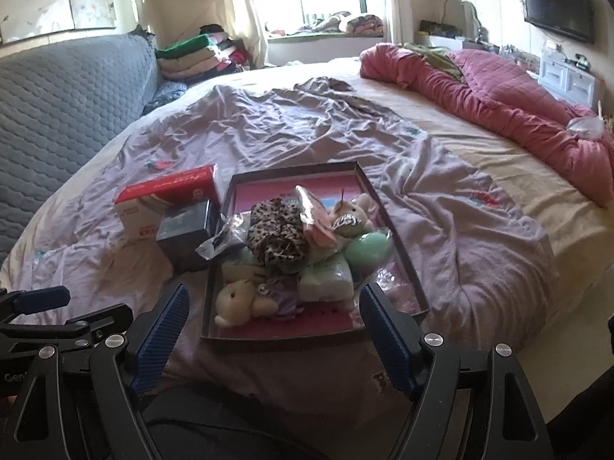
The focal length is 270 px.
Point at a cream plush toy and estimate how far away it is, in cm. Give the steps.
Location: (240, 303)
Edge pixels: (236, 281), (248, 321)
Span in pixels = sqrt((248 - 236)^2 + (321 - 281)^2) = 42 px
Real span ≈ 4.2 cm
Distance = focal length * real span / span in pixels = 270 * 4.2 / 42 = 27.0 cm
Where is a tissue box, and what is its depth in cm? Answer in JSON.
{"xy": [143, 203], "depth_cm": 37.7}
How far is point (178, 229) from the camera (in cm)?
33.1
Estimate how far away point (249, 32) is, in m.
2.25
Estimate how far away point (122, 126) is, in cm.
113.3
